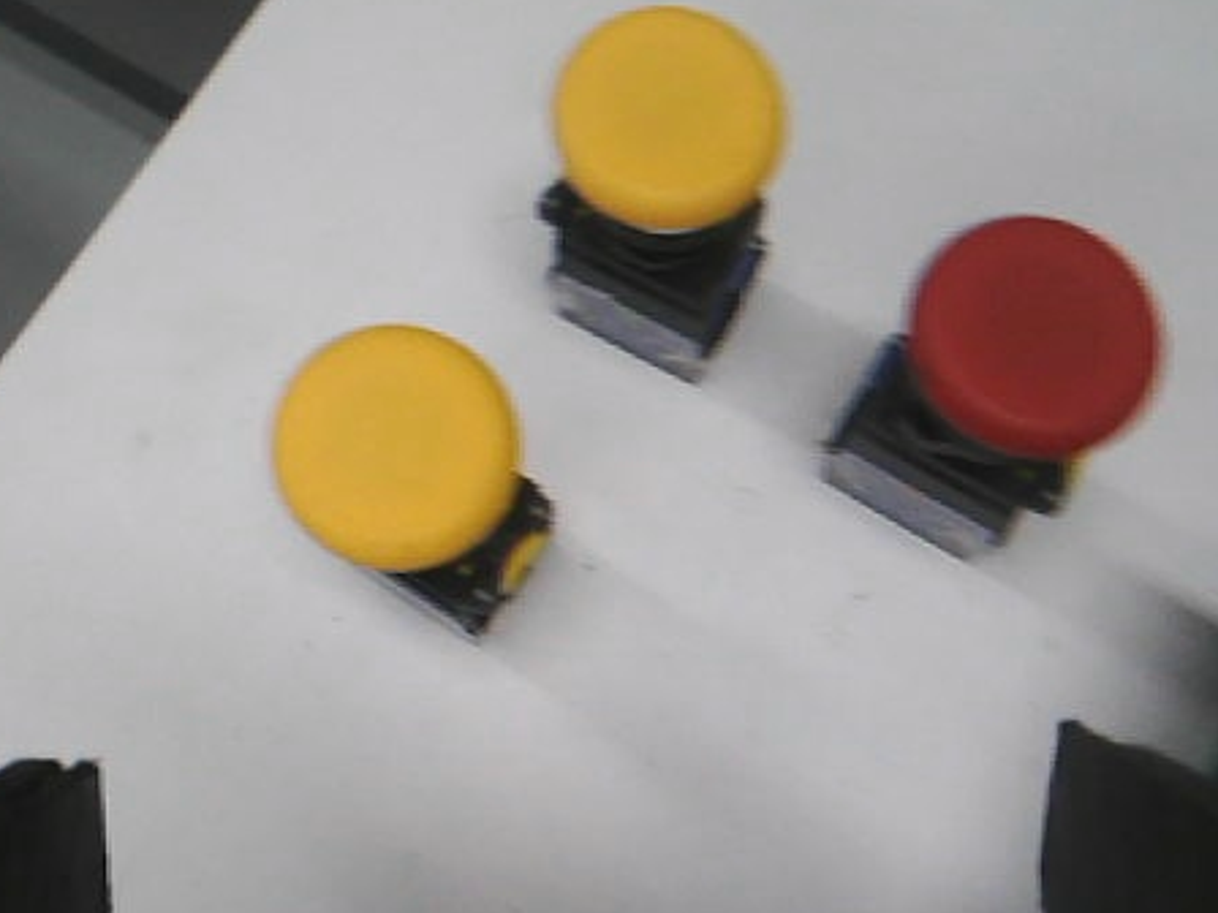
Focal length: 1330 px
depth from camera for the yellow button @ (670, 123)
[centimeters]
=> 21.3 centimeters
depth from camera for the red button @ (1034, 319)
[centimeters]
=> 20.4 centimeters
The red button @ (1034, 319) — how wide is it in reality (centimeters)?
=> 3.7 centimeters
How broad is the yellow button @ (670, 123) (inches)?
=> 1.4 inches
